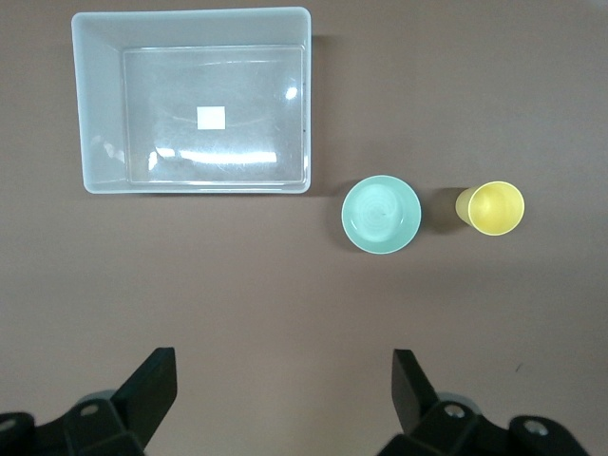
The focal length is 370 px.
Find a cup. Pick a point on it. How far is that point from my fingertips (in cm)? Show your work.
Where the fingertips would meet: at (283, 371), depth ≈ 16.4 cm
Cup: at (496, 208), depth ≈ 55.7 cm
Forward = object depth - fingertip depth = 55.7 - 16.4 = 39.3 cm
Right of the fingertips ≈ 29.8 cm
Down from the fingertips ≈ -9.8 cm
Distance = √(forward² + right² + down²) = √(39.3² + 29.8² + (-9.8)²) = 50.3 cm
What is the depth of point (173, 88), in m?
0.585
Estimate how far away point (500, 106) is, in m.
0.572
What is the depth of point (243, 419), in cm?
65.2
